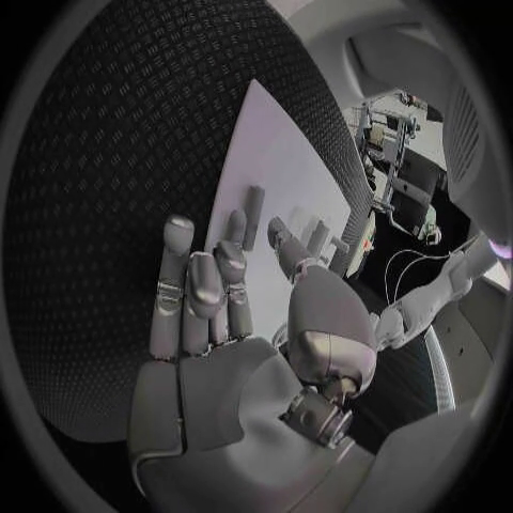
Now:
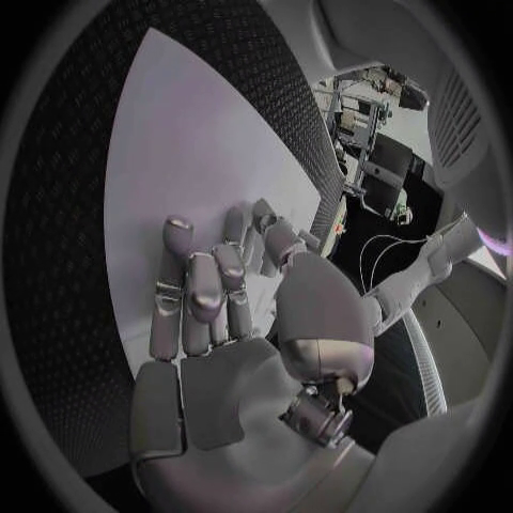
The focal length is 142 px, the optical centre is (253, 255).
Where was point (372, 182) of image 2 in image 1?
[400, 198]
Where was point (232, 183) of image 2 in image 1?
[289, 190]
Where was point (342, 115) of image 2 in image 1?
[371, 131]
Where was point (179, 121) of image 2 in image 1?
[263, 143]
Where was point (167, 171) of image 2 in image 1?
[253, 175]
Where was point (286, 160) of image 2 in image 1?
[325, 176]
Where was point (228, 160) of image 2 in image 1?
[288, 174]
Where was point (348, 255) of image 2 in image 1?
[375, 276]
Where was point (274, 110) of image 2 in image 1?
[317, 138]
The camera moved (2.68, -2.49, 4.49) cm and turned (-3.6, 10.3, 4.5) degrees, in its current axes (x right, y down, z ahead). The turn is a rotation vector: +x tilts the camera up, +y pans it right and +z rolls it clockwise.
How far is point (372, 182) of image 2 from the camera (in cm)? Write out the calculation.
In image 1: (400, 198)
Lens distortion: too large to triangulate
Depth ~ 86.6 cm
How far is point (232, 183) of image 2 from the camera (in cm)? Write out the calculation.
In image 1: (289, 190)
Lens distortion: too large to triangulate
Depth ~ 11.5 cm
